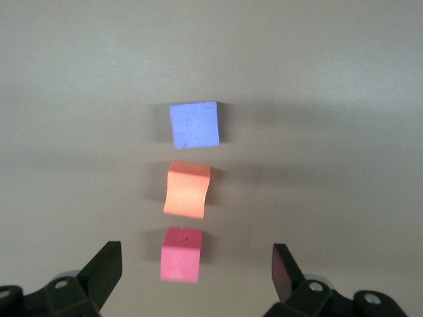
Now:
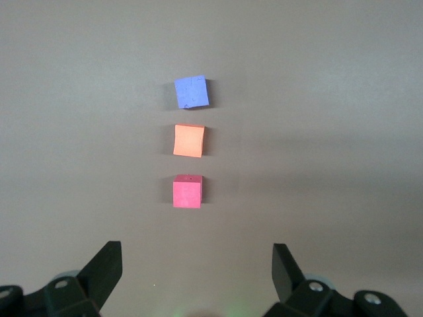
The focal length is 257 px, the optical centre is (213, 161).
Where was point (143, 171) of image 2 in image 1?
[121, 220]
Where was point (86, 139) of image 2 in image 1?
[42, 174]
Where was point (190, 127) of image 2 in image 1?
[190, 176]
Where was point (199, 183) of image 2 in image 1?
[198, 249]
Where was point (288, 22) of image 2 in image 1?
[343, 25]
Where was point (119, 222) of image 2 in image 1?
hidden
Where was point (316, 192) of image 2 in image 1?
[351, 257]
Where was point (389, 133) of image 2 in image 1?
out of view
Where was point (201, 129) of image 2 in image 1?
[206, 178]
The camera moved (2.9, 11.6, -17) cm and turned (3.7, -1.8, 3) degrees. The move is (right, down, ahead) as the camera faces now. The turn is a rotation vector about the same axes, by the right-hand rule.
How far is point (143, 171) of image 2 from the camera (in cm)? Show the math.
In image 1: (121, 220)
Lens distortion: small
With the camera's turn undone = (121, 220) rotated by (-3.7, 1.8, -3) degrees = (132, 242)
Parallax in y = 242 - 171 = 71 px
Pixels from centre = 242 - 161 = 81 px
Depth = (focal length * move down - pixels from centre * move ahead) / parallax = (257 * 11.6 - 81 * (-17)) / 71 = (2981.2 - (-1377)) / 71 = 4358.2 / 71 = 61.4 cm
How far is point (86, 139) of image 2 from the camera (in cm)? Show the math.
In image 1: (42, 174)
Lens distortion: small
With the camera's turn undone = (42, 174) rotated by (-3.7, 1.8, -3) degrees = (54, 199)
Parallax in y = 199 - 139 = 60 px
Pixels from centre = 199 - 161 = 38 px
Depth = (focal length * move down - pixels from centre * move ahead) / parallax = (257 * 11.6 - 38 * (-17)) / 60 = (2981.2 - (-646)) / 60 = 3627.2 / 60 = 60.5 cm
